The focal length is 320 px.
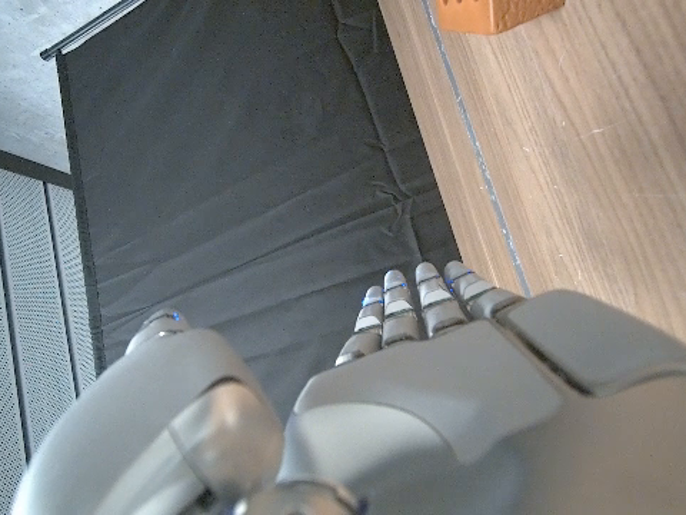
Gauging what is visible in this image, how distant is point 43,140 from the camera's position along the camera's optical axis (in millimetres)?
1263

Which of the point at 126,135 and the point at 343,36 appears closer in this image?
the point at 343,36

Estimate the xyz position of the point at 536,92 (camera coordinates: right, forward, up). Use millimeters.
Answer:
(134, 220, 104)

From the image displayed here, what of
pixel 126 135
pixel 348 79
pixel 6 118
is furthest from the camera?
pixel 6 118

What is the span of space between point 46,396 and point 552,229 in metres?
1.631

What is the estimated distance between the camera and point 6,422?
1.053 meters

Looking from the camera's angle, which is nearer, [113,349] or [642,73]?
[642,73]

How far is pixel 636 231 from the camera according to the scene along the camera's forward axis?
166 mm

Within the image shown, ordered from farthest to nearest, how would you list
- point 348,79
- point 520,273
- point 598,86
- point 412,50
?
point 348,79
point 412,50
point 520,273
point 598,86

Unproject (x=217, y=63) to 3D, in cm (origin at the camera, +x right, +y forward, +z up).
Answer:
(-29.6, 77.1, 42.2)

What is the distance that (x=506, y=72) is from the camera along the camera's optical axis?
0.830 feet

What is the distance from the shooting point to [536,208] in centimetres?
26.5

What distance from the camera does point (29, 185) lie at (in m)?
1.304

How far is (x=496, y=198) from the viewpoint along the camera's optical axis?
34.4 cm

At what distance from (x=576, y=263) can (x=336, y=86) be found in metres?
0.606

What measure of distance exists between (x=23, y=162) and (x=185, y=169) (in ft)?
3.570

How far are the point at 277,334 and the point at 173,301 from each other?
0.850 ft

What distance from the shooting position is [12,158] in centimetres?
127.8

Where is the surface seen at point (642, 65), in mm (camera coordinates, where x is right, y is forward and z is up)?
(130, 138, 76)

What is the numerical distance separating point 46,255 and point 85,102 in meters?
0.783

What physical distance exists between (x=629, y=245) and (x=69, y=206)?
1875 millimetres

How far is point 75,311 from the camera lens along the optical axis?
4.402 ft

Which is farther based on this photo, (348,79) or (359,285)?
(348,79)
